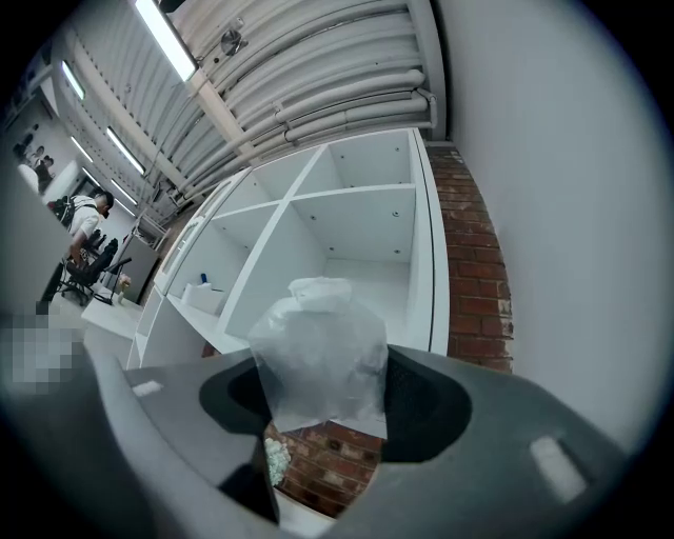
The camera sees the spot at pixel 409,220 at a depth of 0.28 m.
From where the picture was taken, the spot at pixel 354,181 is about 0.55 m away.
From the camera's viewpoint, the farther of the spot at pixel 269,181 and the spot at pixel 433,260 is the spot at pixel 269,181.
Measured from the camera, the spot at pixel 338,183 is 0.53 m away.
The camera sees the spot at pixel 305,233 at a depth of 0.39 m.
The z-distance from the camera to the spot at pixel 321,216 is 0.34 m.
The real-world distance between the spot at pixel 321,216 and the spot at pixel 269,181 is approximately 0.51 m.
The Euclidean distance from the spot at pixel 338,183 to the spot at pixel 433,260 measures 0.48 m.
